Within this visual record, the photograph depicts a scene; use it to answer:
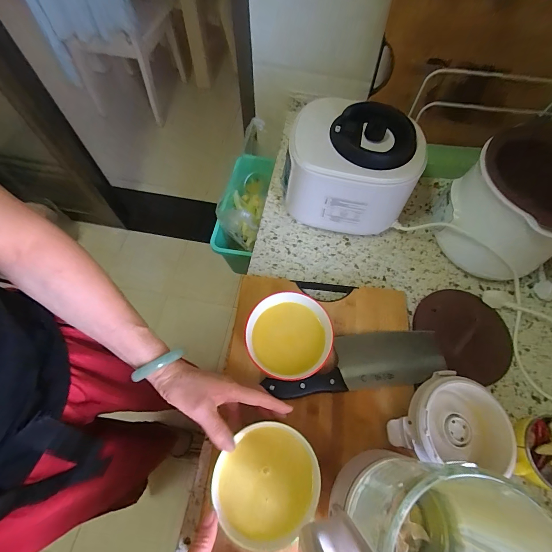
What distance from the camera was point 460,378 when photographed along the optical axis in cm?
44.0

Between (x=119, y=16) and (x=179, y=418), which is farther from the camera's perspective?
(x=119, y=16)

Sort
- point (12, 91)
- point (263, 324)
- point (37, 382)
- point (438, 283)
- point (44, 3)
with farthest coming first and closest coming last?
point (44, 3)
point (12, 91)
point (438, 283)
point (263, 324)
point (37, 382)

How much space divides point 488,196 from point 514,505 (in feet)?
1.33

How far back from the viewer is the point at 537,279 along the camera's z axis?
558mm

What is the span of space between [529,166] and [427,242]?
0.673 ft

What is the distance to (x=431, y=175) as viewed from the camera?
68.4cm

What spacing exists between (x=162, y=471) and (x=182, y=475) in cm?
7.2

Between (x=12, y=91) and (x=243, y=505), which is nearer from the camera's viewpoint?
(x=243, y=505)

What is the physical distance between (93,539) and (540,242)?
1.48m

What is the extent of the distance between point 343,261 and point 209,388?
349 millimetres

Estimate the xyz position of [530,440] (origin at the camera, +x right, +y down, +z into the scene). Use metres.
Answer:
(0.371, 0.238, 0.427)

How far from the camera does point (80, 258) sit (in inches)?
14.17

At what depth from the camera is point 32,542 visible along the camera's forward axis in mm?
449

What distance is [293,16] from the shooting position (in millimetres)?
790

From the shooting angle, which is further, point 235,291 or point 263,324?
point 235,291

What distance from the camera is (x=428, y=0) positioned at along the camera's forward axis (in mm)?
494

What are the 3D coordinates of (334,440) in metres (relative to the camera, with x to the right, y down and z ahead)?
(0.086, 0.234, 0.439)

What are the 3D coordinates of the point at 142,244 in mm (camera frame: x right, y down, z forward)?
(-611, -150, 1460)

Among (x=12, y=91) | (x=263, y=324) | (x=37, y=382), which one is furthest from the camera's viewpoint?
(x=12, y=91)

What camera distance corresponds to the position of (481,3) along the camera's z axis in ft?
1.59

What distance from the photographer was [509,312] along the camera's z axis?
1.773ft

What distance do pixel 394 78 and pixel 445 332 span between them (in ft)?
1.74
